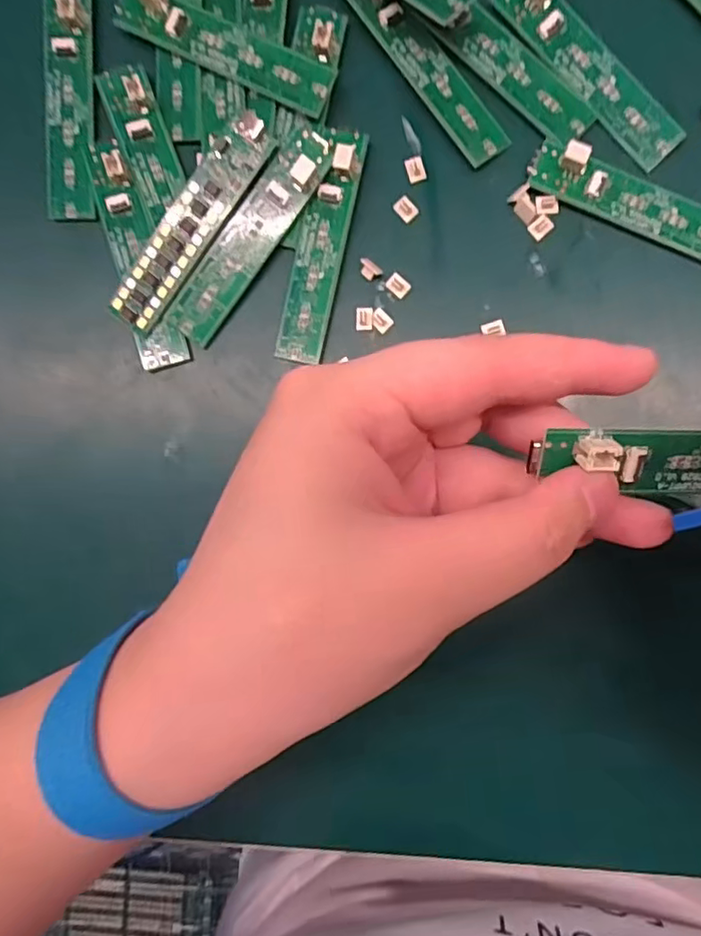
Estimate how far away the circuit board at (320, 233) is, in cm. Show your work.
Opposite edges: (343, 131), (293, 362)
Actual span: about 8.4 cm
Apparent span = sqrt((343 - 293)^2 + (362 - 131)^2) = 236 px
Focal length: about 580 px
Distance from the camera = focal length * actual span / apparent span = 580 * 8.4 / 236 = 20.6 cm
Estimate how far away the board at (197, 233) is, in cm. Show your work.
Opposite edges: (261, 119), (126, 321)
Actual span: about 8.5 cm
Apparent span = sqrt((261 - 126)^2 + (321 - 119)^2) = 243 px
Distance from the camera = focal length * actual span / apparent span = 580 * 8.5 / 243 = 20.3 cm
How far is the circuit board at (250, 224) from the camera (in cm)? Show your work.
Opposite edges: (321, 134), (182, 333)
Actual span: about 8.6 cm
Apparent span = sqrt((321 - 182)^2 + (333 - 134)^2) = 243 px
Distance from the camera = focal length * actual span / apparent span = 580 * 8.6 / 243 = 20.5 cm
